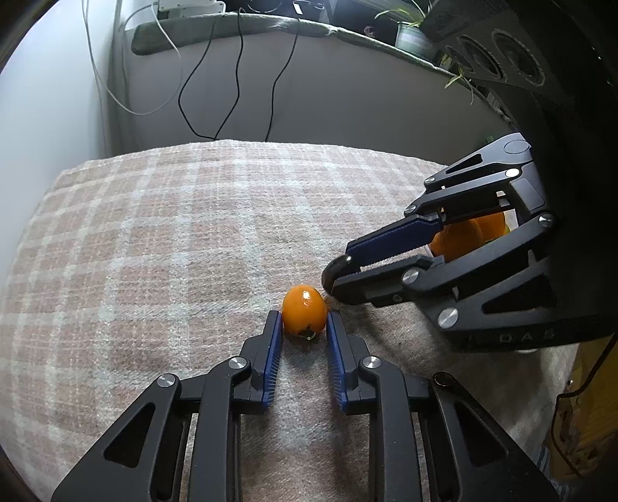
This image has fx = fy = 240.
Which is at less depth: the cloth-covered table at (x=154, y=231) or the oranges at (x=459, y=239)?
The oranges is nearer the lens.

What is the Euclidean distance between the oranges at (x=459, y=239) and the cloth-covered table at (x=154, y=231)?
Roughly 20.6 centimeters.

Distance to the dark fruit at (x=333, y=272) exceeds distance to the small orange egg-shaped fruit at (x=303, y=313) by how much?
Around 2.1 centimeters, I think.

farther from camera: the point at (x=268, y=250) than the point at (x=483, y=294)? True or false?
True

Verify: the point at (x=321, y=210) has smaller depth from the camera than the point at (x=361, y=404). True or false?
False

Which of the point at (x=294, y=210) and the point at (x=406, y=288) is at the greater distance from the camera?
The point at (x=294, y=210) is more distant.

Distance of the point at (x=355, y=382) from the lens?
Its depth is about 7.3 centimeters.

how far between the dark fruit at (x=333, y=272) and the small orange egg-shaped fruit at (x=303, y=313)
approx 3.2 centimeters

